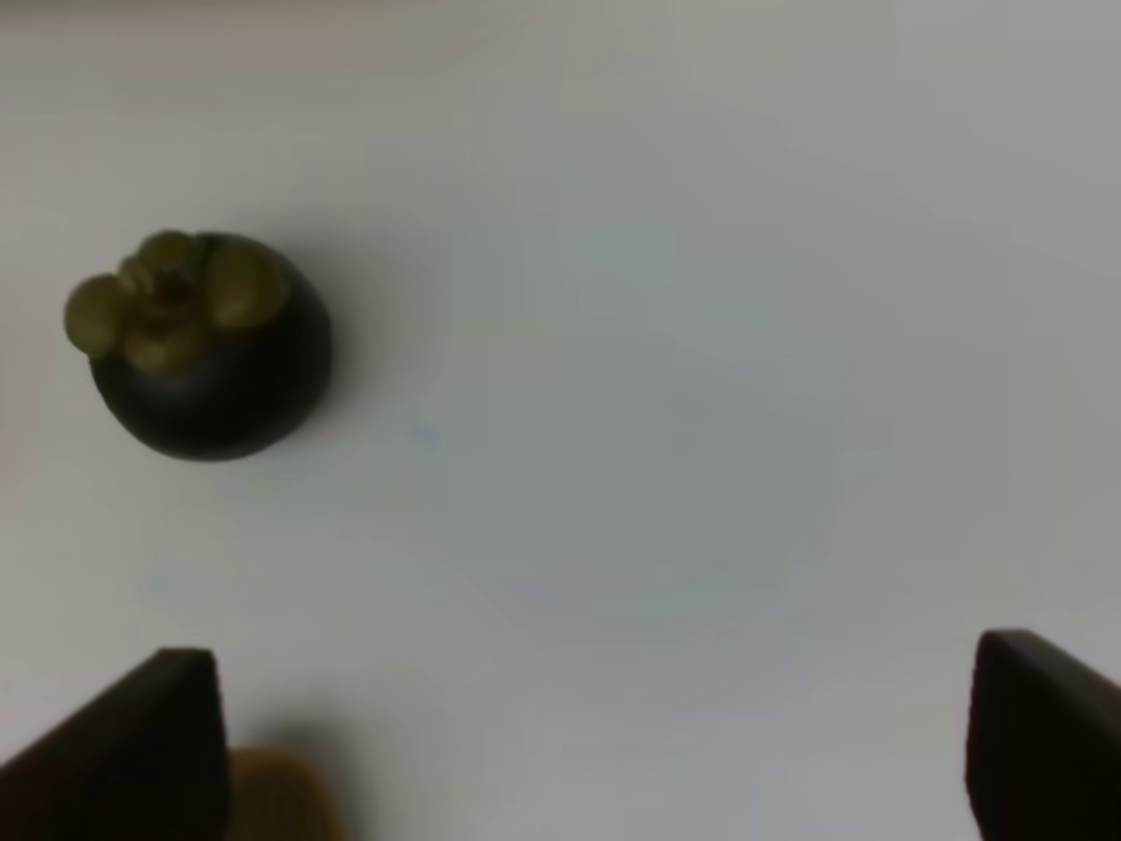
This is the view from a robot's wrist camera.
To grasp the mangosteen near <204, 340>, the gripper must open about 58 mm.
